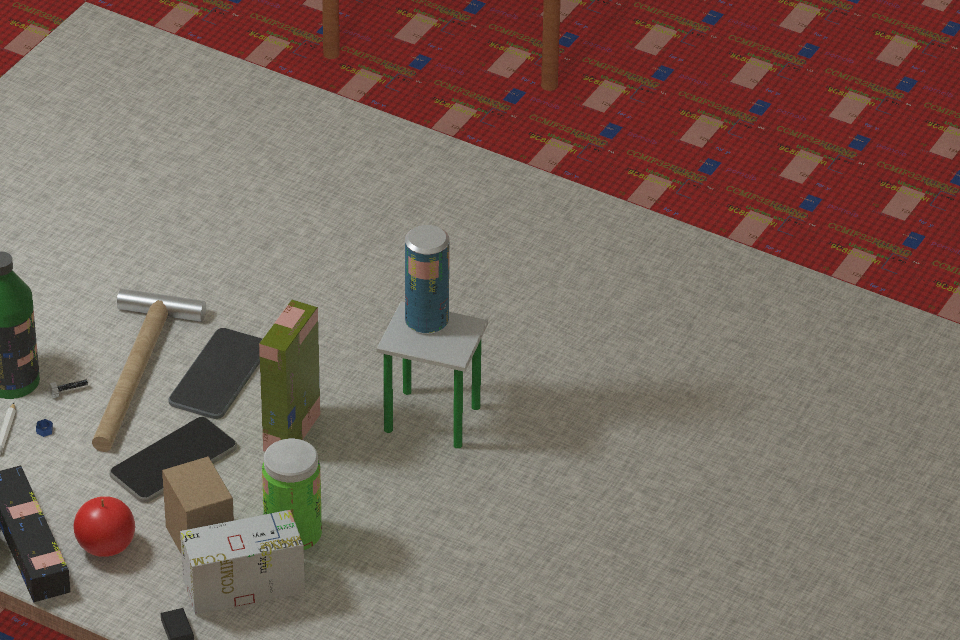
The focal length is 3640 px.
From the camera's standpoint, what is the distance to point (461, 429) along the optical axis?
4.43 meters

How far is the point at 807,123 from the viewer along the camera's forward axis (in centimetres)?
609.1

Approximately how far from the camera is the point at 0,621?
17.060 feet

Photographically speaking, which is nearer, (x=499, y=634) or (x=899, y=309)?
(x=499, y=634)

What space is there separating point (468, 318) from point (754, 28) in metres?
2.00

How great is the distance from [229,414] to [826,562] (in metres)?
0.76

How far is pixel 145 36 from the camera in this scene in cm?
507.1

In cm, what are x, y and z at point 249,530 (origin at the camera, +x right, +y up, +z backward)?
(-26.7, -24.4, -422.3)

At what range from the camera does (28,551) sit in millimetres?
4250

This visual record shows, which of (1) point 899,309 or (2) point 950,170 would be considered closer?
(1) point 899,309

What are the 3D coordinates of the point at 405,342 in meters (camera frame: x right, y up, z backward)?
(-0.090, -0.027, -4.383)

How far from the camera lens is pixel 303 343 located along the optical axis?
436.3 cm

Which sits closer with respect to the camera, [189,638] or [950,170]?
[189,638]

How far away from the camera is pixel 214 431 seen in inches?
175.32

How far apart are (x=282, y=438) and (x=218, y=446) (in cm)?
8.3

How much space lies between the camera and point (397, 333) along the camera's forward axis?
4.40 m

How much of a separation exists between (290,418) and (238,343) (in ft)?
0.71
